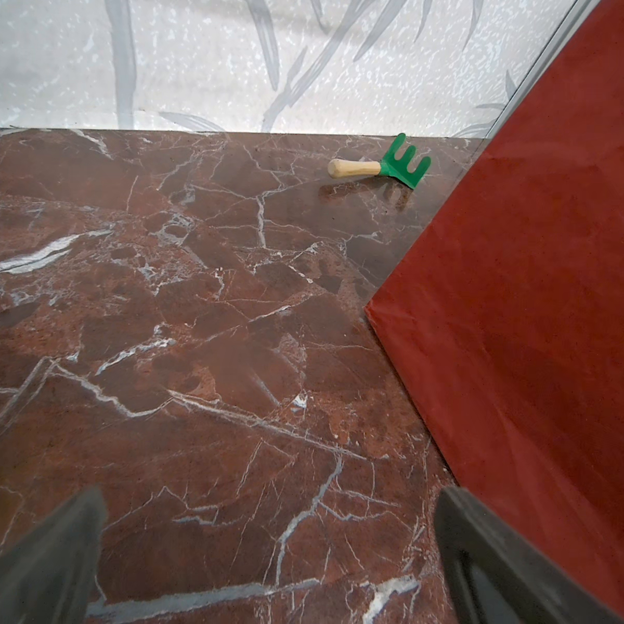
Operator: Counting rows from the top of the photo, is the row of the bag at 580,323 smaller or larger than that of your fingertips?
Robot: The row number is smaller for the bag at 580,323.
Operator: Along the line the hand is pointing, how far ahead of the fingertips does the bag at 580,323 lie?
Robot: 9.0cm forward.
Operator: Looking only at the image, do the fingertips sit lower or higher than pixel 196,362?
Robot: The fingertips are lower in the image.
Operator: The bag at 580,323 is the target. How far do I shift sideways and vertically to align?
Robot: Go 15.6cm to the right and 0.4cm up.
